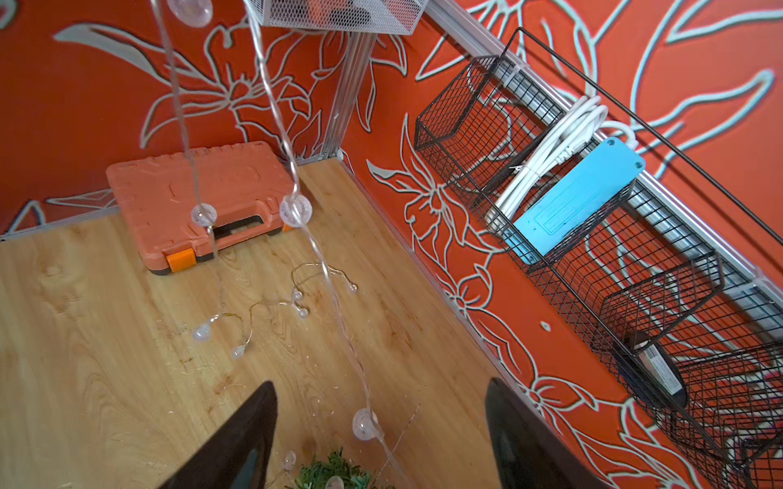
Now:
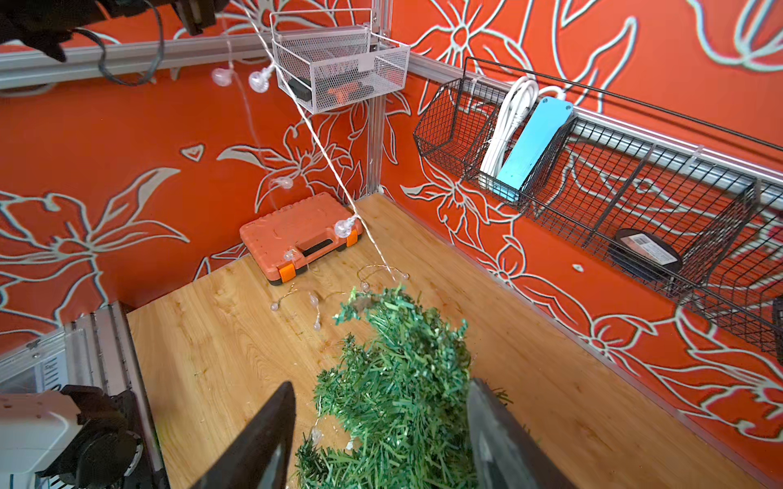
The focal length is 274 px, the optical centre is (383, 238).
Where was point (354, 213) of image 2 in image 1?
[296, 181]
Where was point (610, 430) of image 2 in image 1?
out of view
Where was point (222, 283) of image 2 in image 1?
[60, 255]
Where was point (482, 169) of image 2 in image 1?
[499, 204]
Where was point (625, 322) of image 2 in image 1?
[571, 390]
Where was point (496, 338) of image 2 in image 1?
[442, 384]
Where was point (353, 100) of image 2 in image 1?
[335, 26]
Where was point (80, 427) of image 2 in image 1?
out of view
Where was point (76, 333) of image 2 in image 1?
out of view
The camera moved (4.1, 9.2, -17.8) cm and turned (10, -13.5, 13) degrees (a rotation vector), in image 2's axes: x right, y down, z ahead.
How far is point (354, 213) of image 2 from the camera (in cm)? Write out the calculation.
Match in image 1: (296, 181)
Lens distortion: small
Without the rotation = (296, 181) rotated by (-10, 13.5, -13) degrees = (359, 244)
Parallax in y = 244 − 213 = 31 px
Pixels from centre = 244 − 238 = 6 px
Depth = (focal length × move down − pixels from centre × move ahead) ÷ parallax = (274 × 9.2 − 6 × (-17.8)) ÷ 31 = (2520.8 − (-106.8)) ÷ 31 = 2627.6 ÷ 31 = 84.8 cm
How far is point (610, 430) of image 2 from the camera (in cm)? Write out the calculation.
Match in image 1: out of view, so can't triangulate
Depth ≈ 49.1 cm
